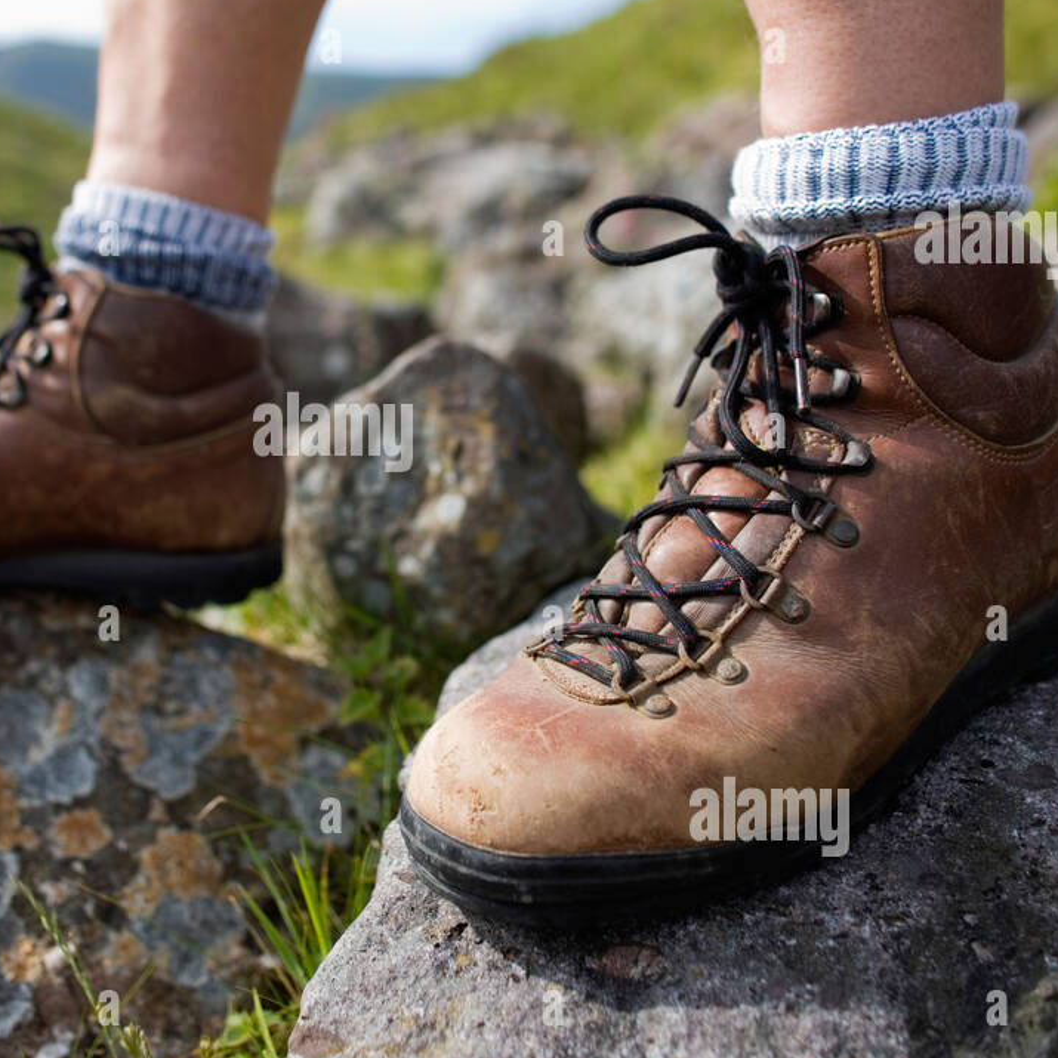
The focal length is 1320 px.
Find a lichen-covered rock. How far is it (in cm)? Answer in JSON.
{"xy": [826, 938], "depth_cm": 42.8}
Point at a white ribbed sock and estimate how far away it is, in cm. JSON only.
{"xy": [878, 173], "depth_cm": 47.0}
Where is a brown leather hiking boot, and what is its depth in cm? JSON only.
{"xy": [793, 583], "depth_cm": 46.2}
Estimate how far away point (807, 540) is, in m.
0.467
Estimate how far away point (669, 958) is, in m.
0.430
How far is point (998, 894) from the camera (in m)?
0.435
